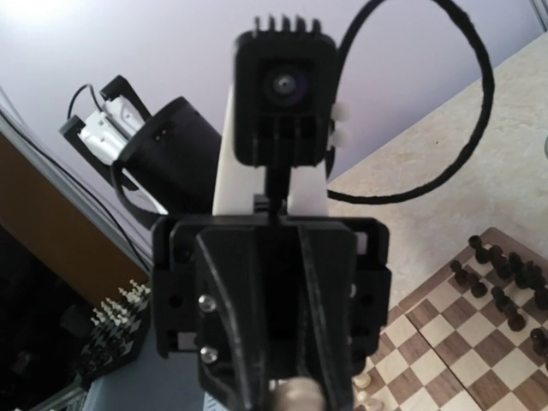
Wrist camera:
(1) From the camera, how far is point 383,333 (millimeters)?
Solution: 465 mm
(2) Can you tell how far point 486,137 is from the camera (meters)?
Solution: 0.641 m
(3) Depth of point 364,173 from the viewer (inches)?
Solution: 32.3 in
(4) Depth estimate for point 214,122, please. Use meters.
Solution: 0.849 m
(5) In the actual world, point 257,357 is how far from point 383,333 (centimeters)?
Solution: 39.0 cm
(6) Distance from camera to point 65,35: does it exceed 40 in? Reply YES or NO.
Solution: NO
